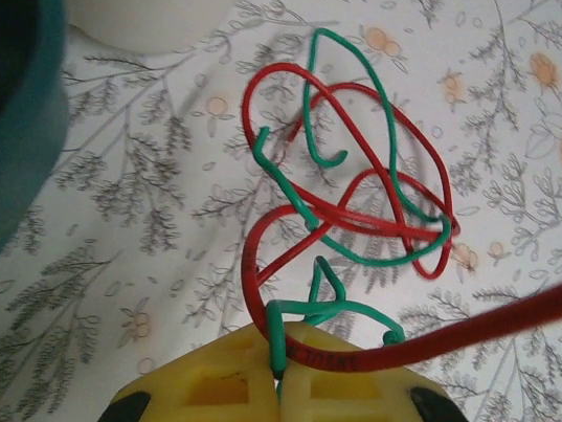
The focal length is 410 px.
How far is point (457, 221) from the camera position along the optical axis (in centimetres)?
19.7

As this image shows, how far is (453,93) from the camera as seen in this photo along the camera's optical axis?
0.699 ft

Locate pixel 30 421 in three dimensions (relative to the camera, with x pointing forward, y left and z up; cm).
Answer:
(13.6, 8.4, -7.0)

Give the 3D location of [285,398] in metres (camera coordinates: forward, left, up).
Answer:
(0.063, -0.001, -0.029)

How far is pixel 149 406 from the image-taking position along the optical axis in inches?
2.42

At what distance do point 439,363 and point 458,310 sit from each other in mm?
26

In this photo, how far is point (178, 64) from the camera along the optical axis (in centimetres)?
17.7

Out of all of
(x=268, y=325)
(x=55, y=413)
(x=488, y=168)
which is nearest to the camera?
(x=268, y=325)

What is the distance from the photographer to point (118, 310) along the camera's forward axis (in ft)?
0.493

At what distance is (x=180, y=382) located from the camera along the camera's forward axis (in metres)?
0.068

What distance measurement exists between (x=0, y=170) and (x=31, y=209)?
2.72 inches

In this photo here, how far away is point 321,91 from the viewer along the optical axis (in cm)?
18.3

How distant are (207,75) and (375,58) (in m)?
0.086

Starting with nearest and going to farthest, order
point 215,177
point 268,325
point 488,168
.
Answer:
point 268,325
point 215,177
point 488,168

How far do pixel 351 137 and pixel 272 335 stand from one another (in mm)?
133

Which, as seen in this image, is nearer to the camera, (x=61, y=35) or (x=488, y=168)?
(x=61, y=35)

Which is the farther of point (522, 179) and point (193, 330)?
point (522, 179)

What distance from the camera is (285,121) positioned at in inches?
7.25

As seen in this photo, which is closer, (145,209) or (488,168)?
(145,209)

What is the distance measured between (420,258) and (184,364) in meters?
0.138

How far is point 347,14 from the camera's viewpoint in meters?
0.206

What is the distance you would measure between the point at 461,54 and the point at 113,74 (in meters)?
0.179

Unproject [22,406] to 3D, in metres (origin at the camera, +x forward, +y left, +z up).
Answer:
(0.136, 0.087, -0.066)
